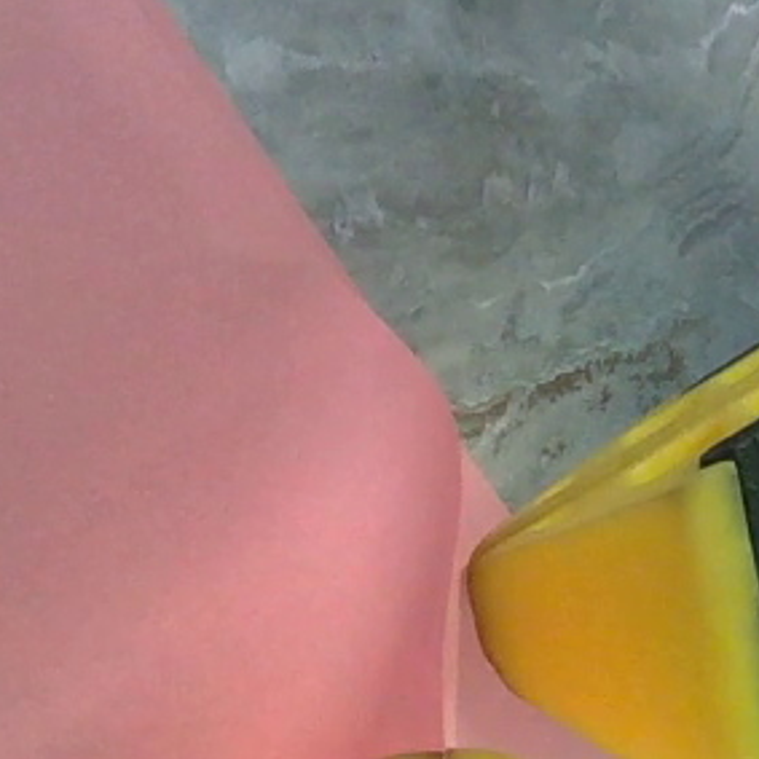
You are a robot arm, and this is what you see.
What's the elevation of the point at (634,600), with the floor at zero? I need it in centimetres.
4 cm

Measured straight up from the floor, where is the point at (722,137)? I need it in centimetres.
0 cm

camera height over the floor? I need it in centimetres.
11 cm

